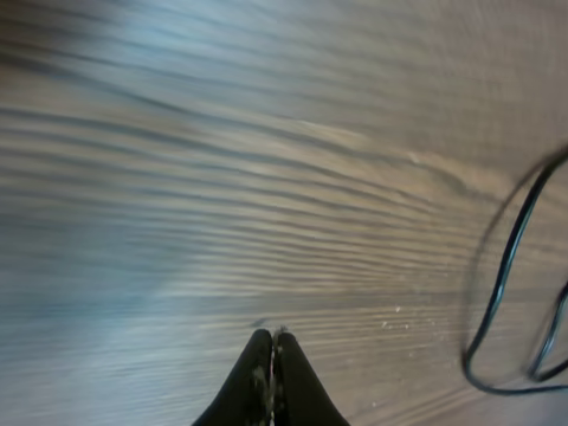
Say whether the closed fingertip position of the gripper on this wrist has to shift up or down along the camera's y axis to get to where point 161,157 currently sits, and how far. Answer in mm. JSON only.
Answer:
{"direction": "up", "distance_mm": 51}

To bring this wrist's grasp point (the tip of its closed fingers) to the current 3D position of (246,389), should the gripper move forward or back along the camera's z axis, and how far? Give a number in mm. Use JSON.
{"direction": "back", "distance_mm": 31}

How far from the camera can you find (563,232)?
25.3cm

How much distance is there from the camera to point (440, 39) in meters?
0.143

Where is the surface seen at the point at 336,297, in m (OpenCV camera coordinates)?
(0.025, 0.040, 0.182)

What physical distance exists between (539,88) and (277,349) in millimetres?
177

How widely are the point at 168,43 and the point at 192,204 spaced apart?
0.050 meters

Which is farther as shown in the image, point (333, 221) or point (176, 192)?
point (333, 221)

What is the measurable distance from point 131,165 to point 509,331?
293mm

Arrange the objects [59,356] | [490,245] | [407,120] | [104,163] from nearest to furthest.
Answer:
[104,163]
[59,356]
[407,120]
[490,245]

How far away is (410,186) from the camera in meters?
0.170

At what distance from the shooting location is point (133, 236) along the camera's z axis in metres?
0.125

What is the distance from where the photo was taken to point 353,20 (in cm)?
12.5

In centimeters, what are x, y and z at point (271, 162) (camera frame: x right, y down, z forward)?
(-0.4, -1.8, 13.5)

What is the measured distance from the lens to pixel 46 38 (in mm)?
92

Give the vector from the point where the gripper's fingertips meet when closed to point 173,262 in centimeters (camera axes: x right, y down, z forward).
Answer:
(-3.7, -1.7, 4.1)

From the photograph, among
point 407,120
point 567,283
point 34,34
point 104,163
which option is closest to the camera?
point 34,34

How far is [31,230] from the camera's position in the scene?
11.0 centimetres

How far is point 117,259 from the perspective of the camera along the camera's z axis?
12.6 cm

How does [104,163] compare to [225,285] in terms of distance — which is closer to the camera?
[104,163]

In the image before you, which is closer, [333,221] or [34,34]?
[34,34]

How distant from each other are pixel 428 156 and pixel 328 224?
54mm

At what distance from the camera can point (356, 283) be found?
0.605 ft

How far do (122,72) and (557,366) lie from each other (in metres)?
0.449

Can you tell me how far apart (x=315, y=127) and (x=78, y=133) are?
0.247ft

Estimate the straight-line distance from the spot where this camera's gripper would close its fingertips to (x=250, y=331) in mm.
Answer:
76

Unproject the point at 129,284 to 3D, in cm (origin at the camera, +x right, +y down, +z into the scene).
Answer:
(-5.4, 2.5, 13.2)
